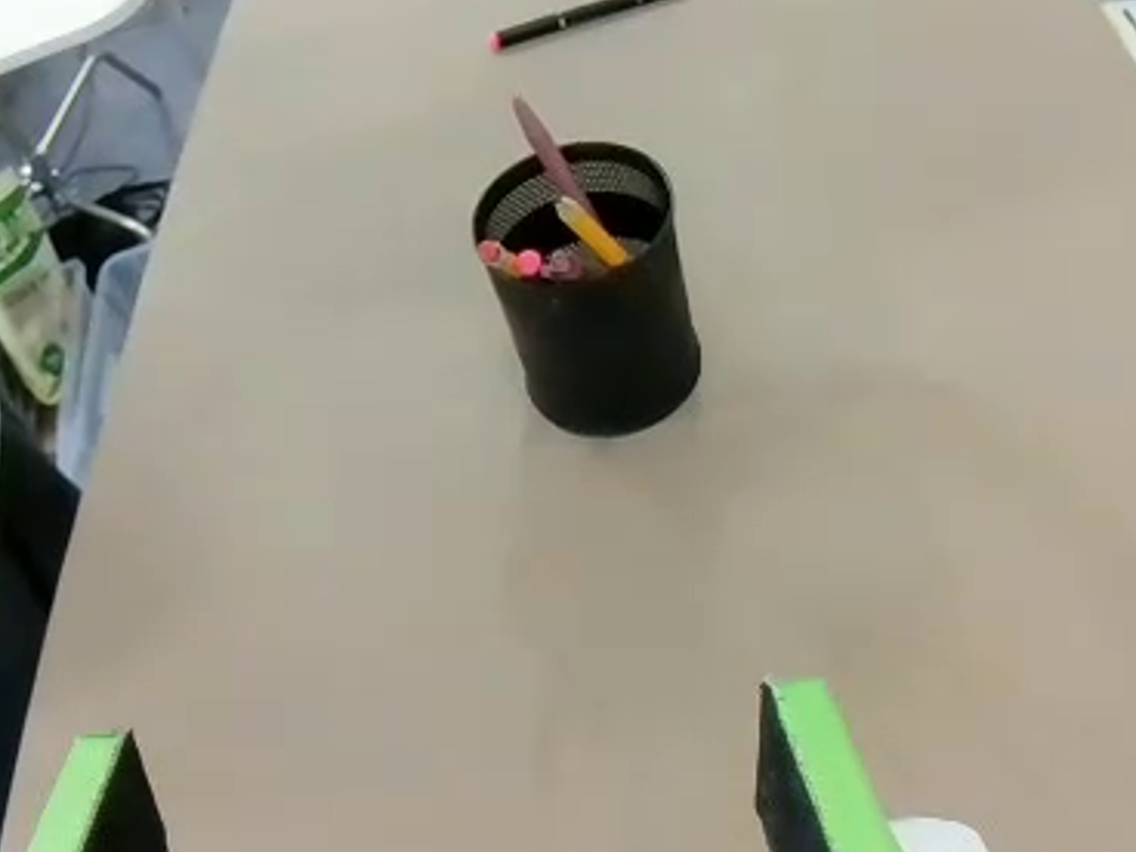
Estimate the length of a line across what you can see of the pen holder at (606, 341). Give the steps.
Actual span ≈ 7.2 cm
Edges: (506, 321), (678, 261)
Span in pixels = √((678 - 506)² + (321 - 261)²) = 182 px
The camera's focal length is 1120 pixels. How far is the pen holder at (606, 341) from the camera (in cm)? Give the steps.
Depth = focal length · actual span / span in pixels = 1120 · 7.2 / 182 = 44.3 cm
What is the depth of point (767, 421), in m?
0.471
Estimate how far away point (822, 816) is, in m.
0.110
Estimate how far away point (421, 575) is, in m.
0.477
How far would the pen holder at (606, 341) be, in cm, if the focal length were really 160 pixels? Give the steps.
Depth = focal length · actual span / span in pixels = 160 · 7.2 / 182 = 6.3 cm
